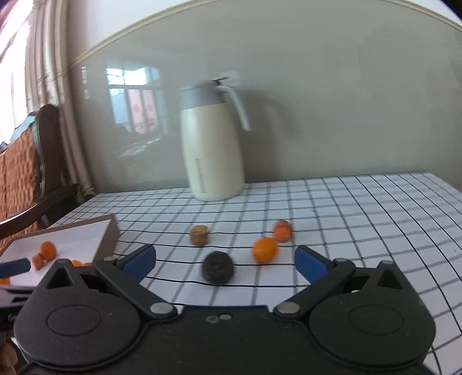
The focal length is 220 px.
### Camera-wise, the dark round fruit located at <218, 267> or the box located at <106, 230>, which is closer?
dark round fruit

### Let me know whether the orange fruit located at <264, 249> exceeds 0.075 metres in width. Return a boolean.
false

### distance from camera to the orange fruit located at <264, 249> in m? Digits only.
0.264

